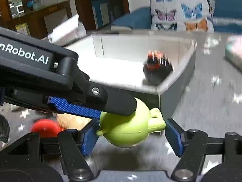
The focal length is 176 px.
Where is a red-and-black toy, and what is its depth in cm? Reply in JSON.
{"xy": [157, 64], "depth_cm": 28.2}
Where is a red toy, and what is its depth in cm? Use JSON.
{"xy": [45, 126], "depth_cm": 20.9}
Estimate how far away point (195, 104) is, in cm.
27.9
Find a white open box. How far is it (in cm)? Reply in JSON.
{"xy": [179, 67], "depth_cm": 23.9}
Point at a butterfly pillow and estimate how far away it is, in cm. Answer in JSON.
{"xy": [182, 8], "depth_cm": 151.1}
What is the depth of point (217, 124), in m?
0.231
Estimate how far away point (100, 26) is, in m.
3.370
